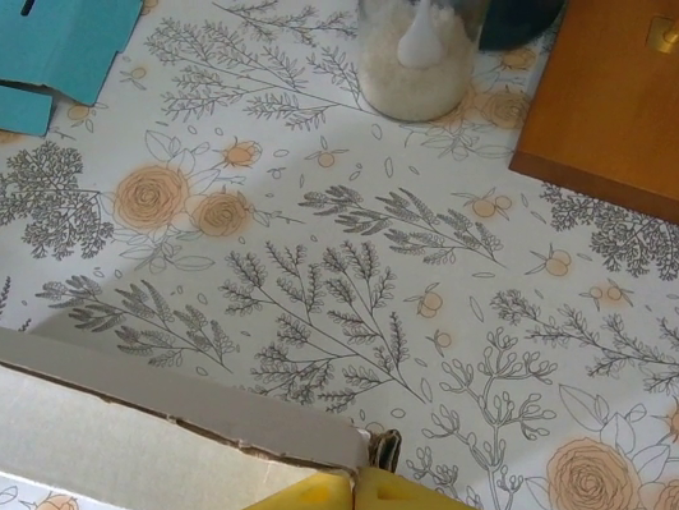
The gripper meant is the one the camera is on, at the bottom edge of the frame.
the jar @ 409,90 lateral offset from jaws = right 34 mm
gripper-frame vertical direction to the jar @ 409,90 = up
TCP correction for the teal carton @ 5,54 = left 197 mm, then up 83 mm
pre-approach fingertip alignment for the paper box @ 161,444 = left 37 mm, then up 6 mm
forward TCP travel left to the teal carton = 254 mm
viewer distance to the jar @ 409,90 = 261 mm
